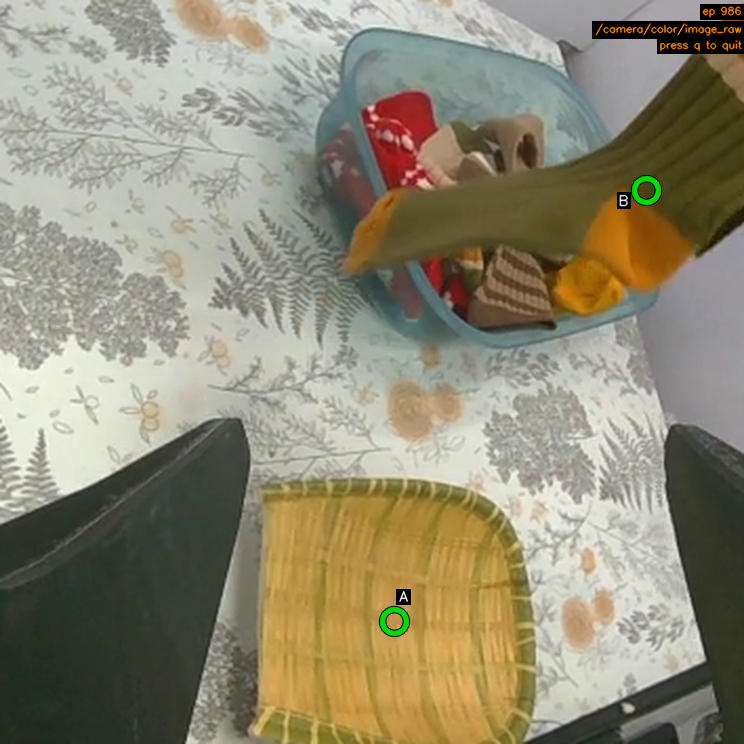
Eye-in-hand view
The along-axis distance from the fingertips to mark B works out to 188 millimeters.
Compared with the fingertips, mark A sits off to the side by 40 millimeters left.
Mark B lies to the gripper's right.
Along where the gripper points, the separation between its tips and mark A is 110 millimeters.
